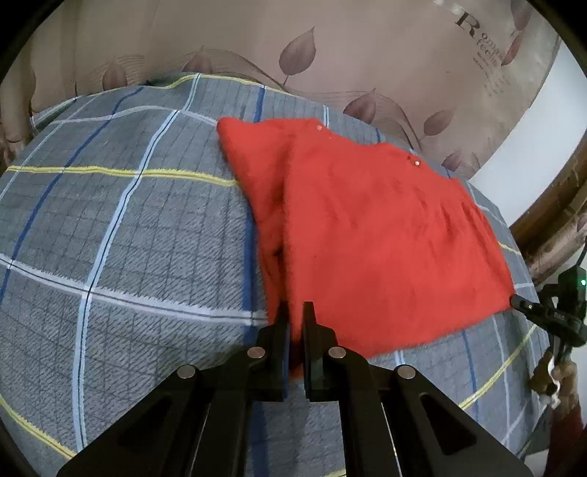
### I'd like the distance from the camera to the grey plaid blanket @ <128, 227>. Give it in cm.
Roughly 12.4cm from the viewpoint.

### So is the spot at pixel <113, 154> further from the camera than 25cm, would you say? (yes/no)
no

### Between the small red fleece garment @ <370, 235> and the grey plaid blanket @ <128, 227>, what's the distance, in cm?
18.1cm or so.

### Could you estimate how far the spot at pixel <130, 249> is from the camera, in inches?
I'd say 4.6in.

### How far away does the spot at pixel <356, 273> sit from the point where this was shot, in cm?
Somewhere near 15.1cm.

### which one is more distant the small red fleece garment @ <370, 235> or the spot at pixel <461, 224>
The spot at pixel <461, 224> is the more distant one.

